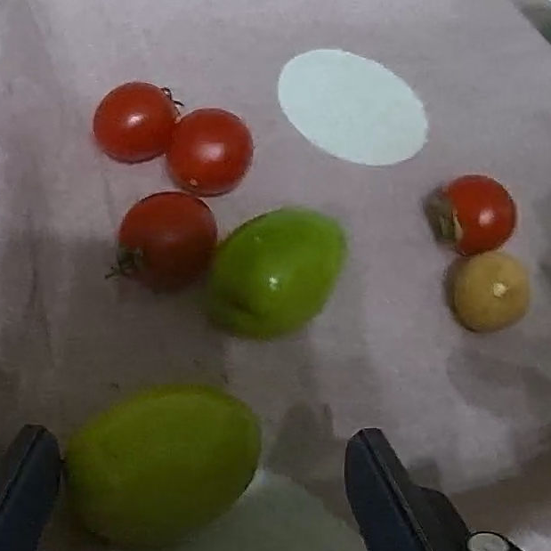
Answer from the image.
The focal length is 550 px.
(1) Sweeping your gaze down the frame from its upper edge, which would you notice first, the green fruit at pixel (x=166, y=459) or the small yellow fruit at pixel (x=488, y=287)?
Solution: the small yellow fruit
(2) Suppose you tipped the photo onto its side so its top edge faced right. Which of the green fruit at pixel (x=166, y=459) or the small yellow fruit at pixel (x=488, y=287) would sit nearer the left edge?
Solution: the green fruit
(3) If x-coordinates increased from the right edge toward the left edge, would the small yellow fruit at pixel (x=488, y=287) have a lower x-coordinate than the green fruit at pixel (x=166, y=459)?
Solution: yes
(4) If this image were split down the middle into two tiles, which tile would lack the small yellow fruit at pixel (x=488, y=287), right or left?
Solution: left
